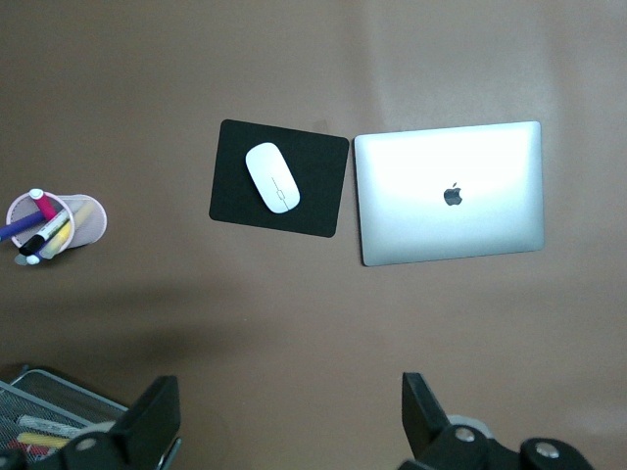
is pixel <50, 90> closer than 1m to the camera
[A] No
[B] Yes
B
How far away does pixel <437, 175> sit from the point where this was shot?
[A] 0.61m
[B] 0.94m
A
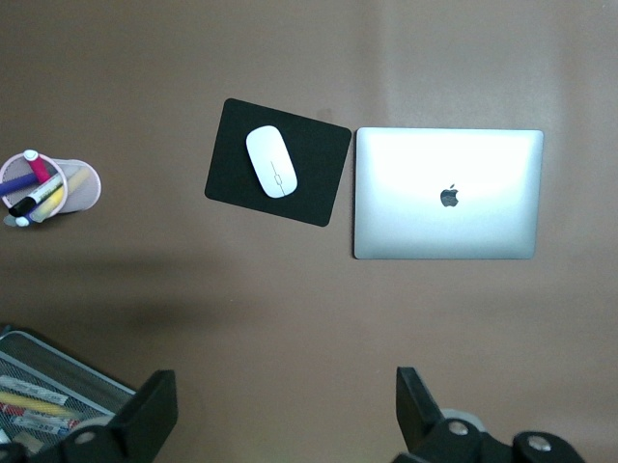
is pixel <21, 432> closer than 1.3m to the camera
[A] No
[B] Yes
B
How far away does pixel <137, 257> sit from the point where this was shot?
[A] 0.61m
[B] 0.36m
A
